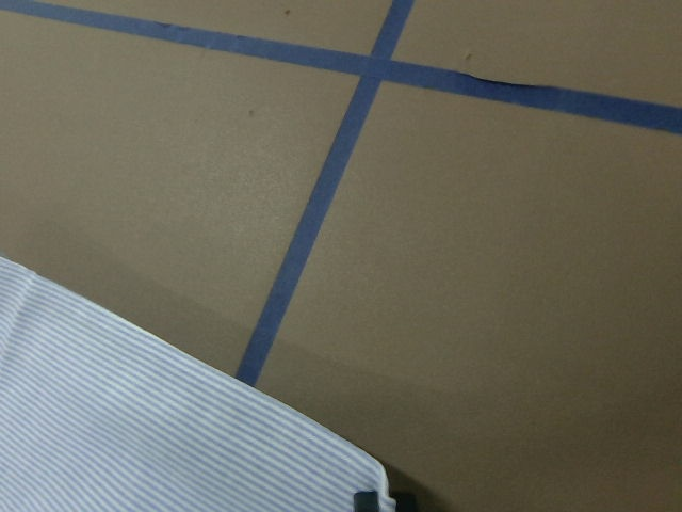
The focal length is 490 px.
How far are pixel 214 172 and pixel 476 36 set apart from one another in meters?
0.130

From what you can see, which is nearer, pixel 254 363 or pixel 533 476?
pixel 533 476

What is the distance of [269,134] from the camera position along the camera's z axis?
22.7cm

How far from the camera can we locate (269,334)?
200mm

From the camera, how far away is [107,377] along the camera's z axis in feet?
0.701

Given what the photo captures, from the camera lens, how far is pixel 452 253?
7.24 inches

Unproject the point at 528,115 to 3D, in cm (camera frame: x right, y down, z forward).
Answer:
(7.1, -5.3, 18.8)

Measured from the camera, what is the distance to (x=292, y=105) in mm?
227

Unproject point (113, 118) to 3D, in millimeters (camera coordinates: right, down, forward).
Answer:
(-123, -73, 264)

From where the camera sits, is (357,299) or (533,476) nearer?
(533,476)

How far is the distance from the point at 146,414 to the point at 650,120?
0.223 m

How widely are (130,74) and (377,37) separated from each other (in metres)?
0.140

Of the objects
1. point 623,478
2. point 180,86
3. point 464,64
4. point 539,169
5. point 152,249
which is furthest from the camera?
point 180,86

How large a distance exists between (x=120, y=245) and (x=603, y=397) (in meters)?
0.213

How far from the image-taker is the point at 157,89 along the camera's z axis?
259mm

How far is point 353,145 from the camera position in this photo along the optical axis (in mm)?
210

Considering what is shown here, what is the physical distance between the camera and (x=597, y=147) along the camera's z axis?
17.7cm

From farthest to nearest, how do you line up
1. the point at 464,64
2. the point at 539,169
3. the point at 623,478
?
the point at 464,64
the point at 539,169
the point at 623,478

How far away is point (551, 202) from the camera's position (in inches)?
6.96

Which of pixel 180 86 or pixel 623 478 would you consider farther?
pixel 180 86

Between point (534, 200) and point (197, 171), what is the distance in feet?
0.495

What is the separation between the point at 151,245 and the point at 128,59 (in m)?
0.115

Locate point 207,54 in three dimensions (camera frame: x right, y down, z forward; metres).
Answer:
(-0.069, -0.103, 0.253)
